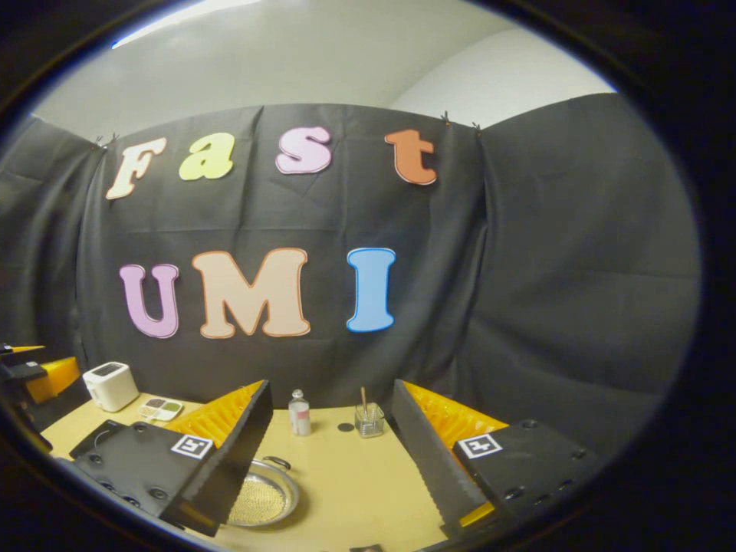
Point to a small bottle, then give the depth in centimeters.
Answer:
(300, 412), 57.4 centimeters

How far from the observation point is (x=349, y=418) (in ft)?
2.309

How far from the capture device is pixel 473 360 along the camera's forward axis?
2.574 feet

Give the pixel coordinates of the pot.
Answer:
[262, 498]

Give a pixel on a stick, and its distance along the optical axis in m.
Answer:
(363,397), 0.683 m

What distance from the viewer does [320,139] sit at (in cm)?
70.6

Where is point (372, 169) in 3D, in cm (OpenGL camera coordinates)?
(2.3, 39.7, -74.1)

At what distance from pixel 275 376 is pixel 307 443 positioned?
279 millimetres

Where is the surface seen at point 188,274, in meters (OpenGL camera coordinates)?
(-0.554, 0.008, -0.621)

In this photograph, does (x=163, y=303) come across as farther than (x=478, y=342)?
No

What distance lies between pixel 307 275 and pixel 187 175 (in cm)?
58.6

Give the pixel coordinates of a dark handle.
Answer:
(277,461)

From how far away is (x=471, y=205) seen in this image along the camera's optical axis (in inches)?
32.05

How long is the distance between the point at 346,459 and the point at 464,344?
1.974 feet

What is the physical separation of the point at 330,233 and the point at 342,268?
12.7 centimetres

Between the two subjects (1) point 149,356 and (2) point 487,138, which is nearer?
(1) point 149,356

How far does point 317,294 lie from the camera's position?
2.383 feet

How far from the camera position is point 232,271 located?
0.659 metres

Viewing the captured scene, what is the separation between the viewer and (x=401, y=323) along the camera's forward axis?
0.793 m

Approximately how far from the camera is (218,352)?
0.658 metres
